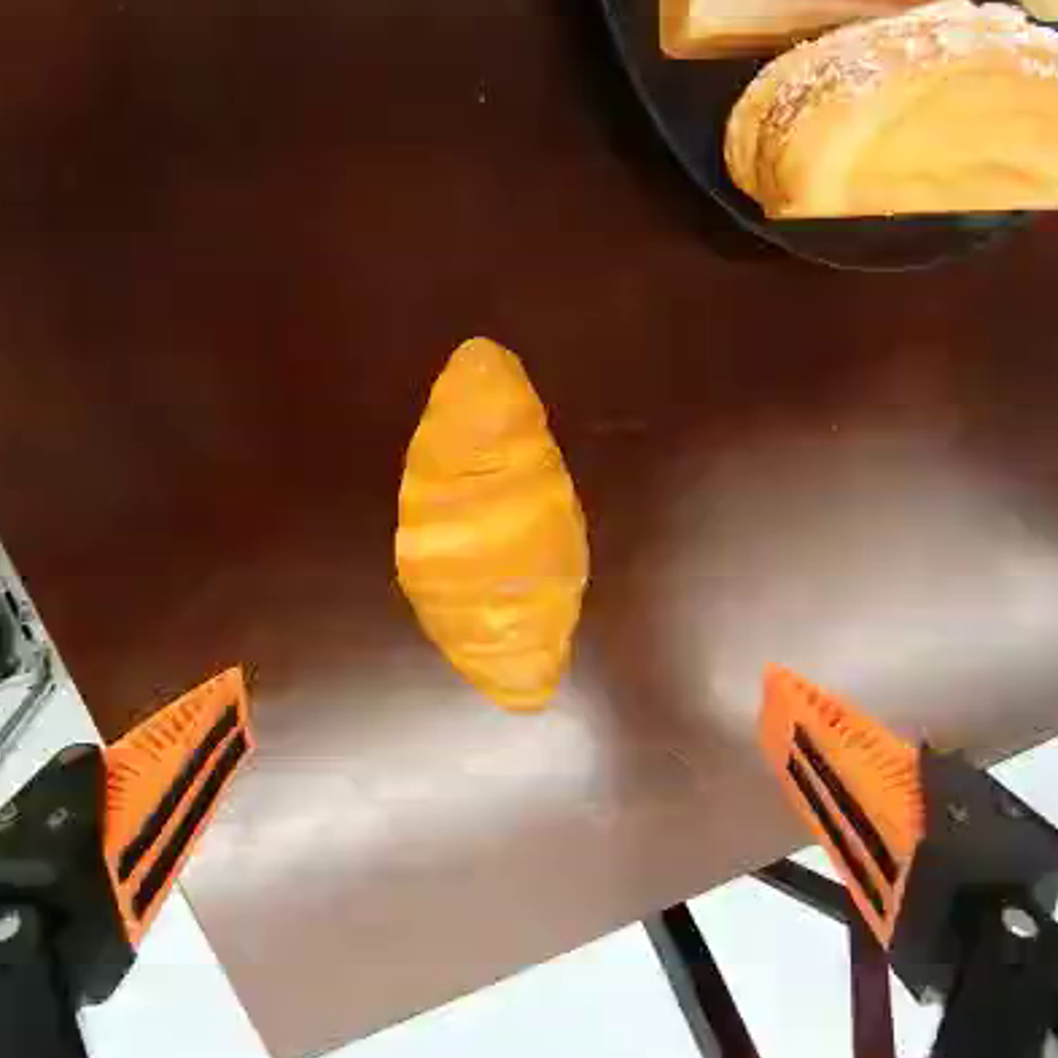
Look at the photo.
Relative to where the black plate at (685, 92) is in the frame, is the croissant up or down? Down.
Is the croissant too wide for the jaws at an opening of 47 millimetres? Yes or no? Yes.
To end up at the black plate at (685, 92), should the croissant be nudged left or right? Right.
